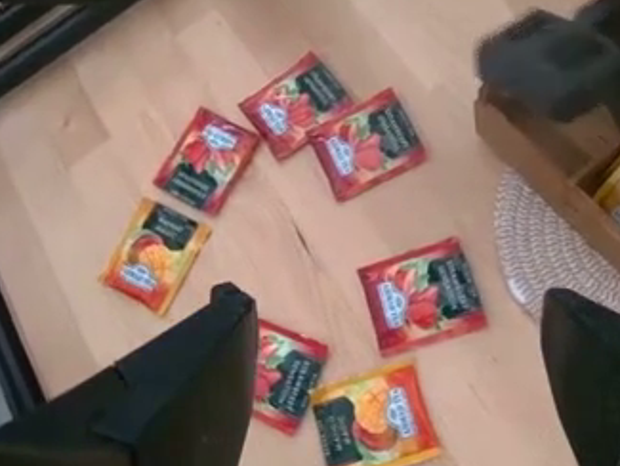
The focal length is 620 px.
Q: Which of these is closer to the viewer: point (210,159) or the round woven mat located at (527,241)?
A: The round woven mat located at (527,241) is the nearer one.
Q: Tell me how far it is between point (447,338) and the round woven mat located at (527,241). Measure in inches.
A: Estimated: 3.4 inches.
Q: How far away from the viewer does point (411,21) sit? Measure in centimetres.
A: Point (411,21) sits about 49.5 centimetres away.
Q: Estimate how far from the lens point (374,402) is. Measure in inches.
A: It's 16.5 inches away.
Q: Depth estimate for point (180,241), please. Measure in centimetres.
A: It's 49.5 centimetres away.
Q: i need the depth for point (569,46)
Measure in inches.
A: 8.9 inches from the camera.
